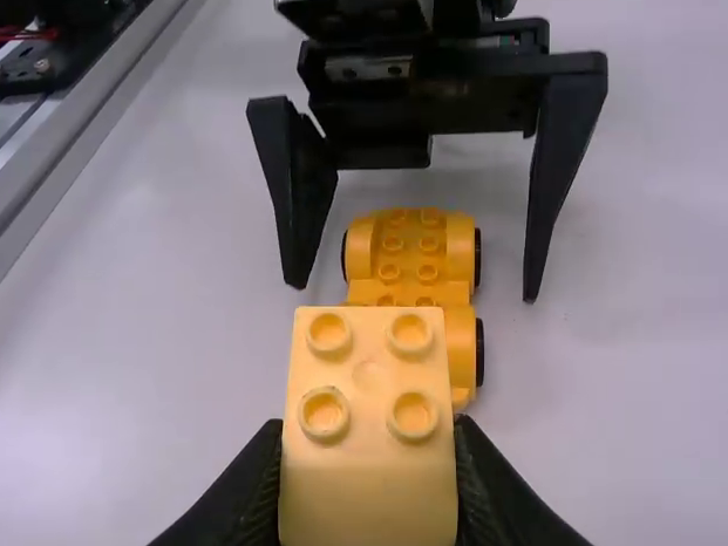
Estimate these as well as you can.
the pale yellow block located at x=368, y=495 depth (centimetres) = 8.3
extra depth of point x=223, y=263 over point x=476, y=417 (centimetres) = 7.4
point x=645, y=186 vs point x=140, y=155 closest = point x=645, y=186
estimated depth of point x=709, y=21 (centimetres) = 31.7
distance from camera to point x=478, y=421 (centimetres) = 17.6
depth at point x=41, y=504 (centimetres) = 18.3
